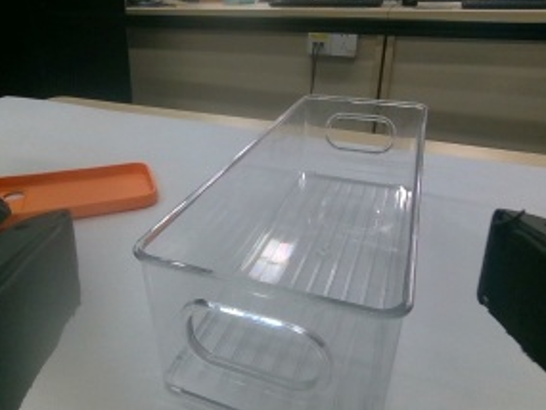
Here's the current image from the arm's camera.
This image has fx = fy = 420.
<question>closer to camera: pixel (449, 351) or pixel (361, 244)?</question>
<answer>pixel (449, 351)</answer>
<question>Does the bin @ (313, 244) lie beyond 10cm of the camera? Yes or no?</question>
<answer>yes</answer>
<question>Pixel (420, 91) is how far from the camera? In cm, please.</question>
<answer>around 148.6cm</answer>
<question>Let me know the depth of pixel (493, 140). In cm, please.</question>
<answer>around 148.5cm</answer>
